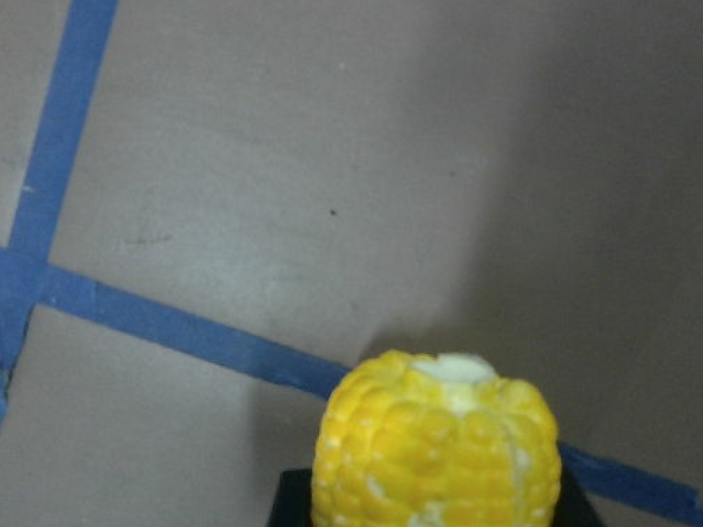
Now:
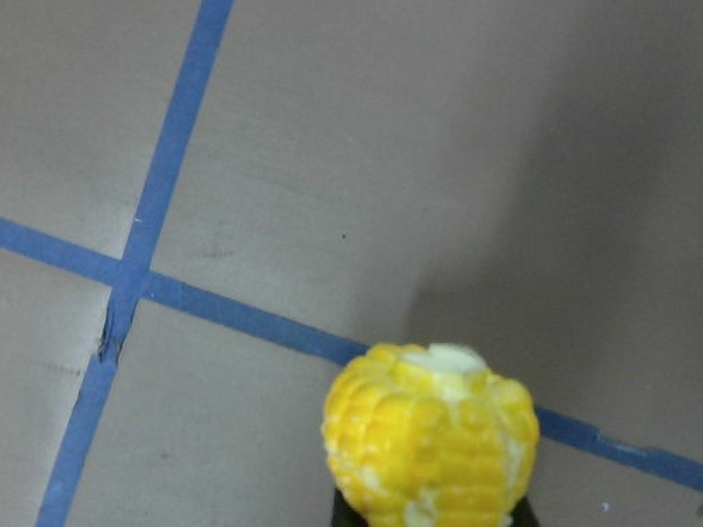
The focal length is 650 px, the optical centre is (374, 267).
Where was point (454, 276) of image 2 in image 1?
[496, 271]
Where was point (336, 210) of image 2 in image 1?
[322, 173]
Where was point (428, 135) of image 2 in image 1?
[459, 60]
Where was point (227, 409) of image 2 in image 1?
[166, 463]
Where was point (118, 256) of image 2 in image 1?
[2, 242]
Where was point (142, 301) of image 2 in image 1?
[39, 309]
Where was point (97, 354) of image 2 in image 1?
out of view
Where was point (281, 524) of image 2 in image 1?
out of view
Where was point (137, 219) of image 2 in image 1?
[27, 188]
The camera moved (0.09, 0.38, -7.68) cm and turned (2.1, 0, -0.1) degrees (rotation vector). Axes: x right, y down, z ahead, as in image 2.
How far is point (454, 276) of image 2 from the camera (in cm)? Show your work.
Match in image 1: (496, 271)
Lens distortion: small
Without the rotation = (496, 271) rotated by (-2.1, 0, 0.1) degrees = (496, 295)
Shift in x = 496 - 454 = 42 px
Pixels from centre = 496 - 374 = 122 px
Depth = (focal length * move right - pixels from centre * move ahead) / shift = (650 * 0.09 - 122 * (-7.68)) / 42 = (58.5 - (-936.96)) / 42 = 995.46 / 42 = 23.7 cm
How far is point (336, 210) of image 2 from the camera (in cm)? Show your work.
Match in image 1: (322, 173)
Lens distortion: small
Without the rotation = (322, 173) rotated by (-2.1, 0, 0.1) degrees = (322, 197)
Shift in x = 322 - 336 = -14 px
Pixels from centre = 322 - 374 = -52 px
Depth = (focal length * move right - pixels from centre * move ahead) / shift = (650 * 0.09 - (-52) * (-7.68)) / (-14) = (58.5 - 399.36) / (-14) = -340.86 / (-14) = 24.3 cm
